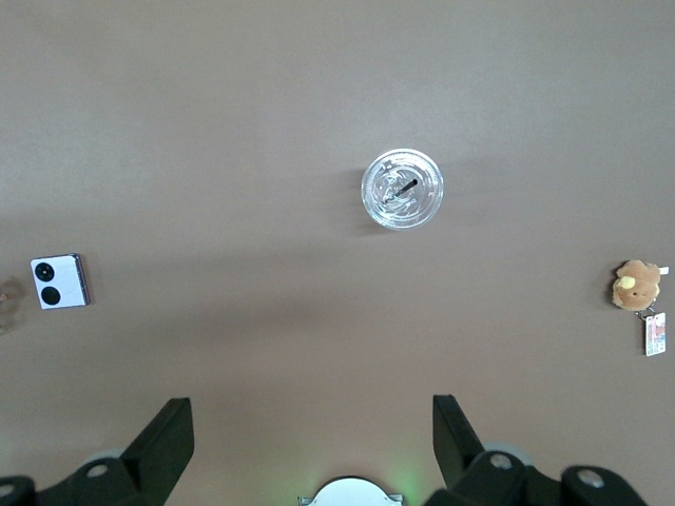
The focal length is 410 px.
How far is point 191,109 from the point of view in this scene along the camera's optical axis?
612 millimetres

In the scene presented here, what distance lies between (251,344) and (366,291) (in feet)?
0.695

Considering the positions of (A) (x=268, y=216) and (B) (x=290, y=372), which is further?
(B) (x=290, y=372)

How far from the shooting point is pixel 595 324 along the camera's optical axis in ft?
2.143

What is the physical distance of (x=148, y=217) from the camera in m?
0.646

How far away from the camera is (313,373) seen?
68.6 cm

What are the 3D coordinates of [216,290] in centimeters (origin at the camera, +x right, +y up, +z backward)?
(-20.1, -5.8, -66.5)

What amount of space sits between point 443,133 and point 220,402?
573 millimetres

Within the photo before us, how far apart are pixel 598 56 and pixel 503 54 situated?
135 millimetres

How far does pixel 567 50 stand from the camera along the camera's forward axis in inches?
22.76

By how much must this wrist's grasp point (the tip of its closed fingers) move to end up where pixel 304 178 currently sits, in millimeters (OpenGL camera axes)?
(-44, 176, -462)

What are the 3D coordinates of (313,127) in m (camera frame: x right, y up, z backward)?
(-0.040, 0.191, -0.611)

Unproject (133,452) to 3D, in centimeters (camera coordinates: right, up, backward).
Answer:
(-5.9, -5.6, -11.5)

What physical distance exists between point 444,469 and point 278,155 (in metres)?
0.551

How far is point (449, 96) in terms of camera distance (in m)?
0.596

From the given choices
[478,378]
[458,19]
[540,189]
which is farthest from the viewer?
[478,378]

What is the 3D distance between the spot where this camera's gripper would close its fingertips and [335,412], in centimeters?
57.5

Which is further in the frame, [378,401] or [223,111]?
[378,401]

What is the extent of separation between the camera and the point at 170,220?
0.646 metres

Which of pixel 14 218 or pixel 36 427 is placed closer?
pixel 14 218

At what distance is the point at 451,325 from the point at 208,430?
0.460 m

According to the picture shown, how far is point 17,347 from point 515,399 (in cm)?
85.5

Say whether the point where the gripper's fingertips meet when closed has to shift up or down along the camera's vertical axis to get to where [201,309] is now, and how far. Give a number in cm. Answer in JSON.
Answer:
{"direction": "down", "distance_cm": 3.0}

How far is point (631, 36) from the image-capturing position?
572 millimetres

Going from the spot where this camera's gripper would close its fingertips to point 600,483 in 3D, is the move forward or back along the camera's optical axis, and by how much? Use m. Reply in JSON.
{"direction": "back", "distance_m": 0.071}

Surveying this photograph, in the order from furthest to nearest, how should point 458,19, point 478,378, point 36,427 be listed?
1. point 36,427
2. point 478,378
3. point 458,19

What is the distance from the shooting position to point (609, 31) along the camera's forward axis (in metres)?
0.571
